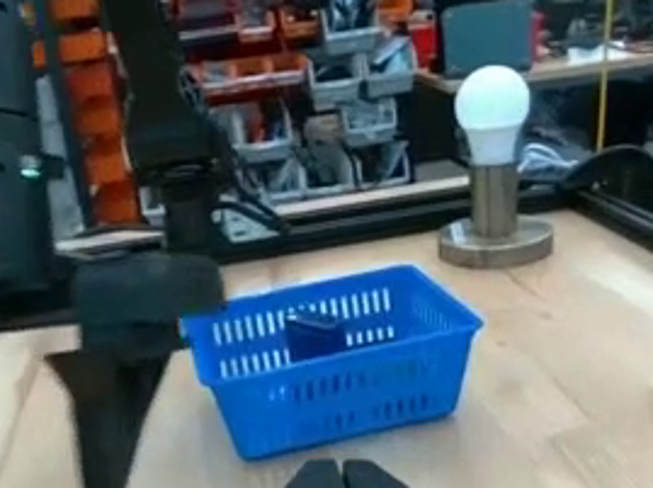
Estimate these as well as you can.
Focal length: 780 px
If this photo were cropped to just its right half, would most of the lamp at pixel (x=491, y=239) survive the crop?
yes
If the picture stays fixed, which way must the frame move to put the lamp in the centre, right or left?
right
